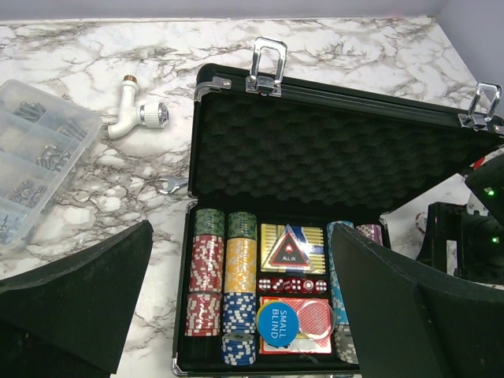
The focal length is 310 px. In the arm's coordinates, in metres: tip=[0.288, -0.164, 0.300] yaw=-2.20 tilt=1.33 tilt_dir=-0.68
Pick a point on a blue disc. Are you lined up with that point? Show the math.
Blue disc: at (279, 323)
Where the gripper would land if lowered straight down: (202, 295)
Gap right in the image ≈ 0.094 m
Gap up in the image ≈ -0.028 m
Image right, in the arm's axes = (cos(yaw), sin(yaw)) = (cos(-2.20), sin(-2.20)) = (-0.589, -0.808)
Image up, in the arm's axes = (-sin(yaw), cos(yaw)) = (0.808, -0.589)
Move = gap right × image right + gap up × image up = 0.094 × (-0.589, -0.808) + (-0.028) × (0.808, -0.589) = (-0.078, -0.059) m
Goal = tip + move = (0.288, -0.164) + (-0.078, -0.059) = (0.210, -0.223) m
Distance to move = √((-0.078)² + (-0.059)²) = 0.098 m
Lined up (within 0.02 m)? 0.098 ≥ 0.02, so no
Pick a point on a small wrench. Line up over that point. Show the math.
Small wrench: at (174, 183)
Where the gripper would land if lowered straight down: (202, 295)
Gap right in the image ≈ -0.049 m
Gap up in the image ≈ 0.161 m
Image right, in the arm's axes = (cos(yaw), sin(yaw)) = (cos(-2.20), sin(-2.20)) = (-0.589, -0.808)
Image up, in the arm's axes = (-sin(yaw), cos(yaw)) = (0.808, -0.589)
Move = gap right × image right + gap up × image up = -0.049 × (-0.589, -0.808) + 0.161 × (0.808, -0.589) = (0.159, -0.055) m
Goal = tip + move = (0.288, -0.164) + (0.159, -0.055) = (0.447, -0.219) m
Distance to move = √(0.159² + (-0.055)²) = 0.168 m
Lined up before the move (within 0.02 m)? 0.168 ≥ 0.02, so no
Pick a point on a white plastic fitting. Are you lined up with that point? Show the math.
White plastic fitting: at (153, 116)
Where the gripper would land if lowered straight down: (202, 295)
Gap right in the image ≈ -0.089 m
Gap up in the image ≈ 0.250 m
Image right, in the arm's axes = (cos(yaw), sin(yaw)) = (cos(-2.20), sin(-2.20)) = (-0.589, -0.808)
Image up, in the arm's axes = (-sin(yaw), cos(yaw)) = (0.808, -0.589)
Move = gap right × image right + gap up × image up = -0.089 × (-0.589, -0.808) + 0.250 × (0.808, -0.589) = (0.254, -0.075) m
Goal = tip + move = (0.288, -0.164) + (0.254, -0.075) = (0.542, -0.239) m
Distance to move = √(0.254² + (-0.075)²) = 0.265 m
Lined up (within 0.02 m)? 0.265 ≥ 0.02, so no
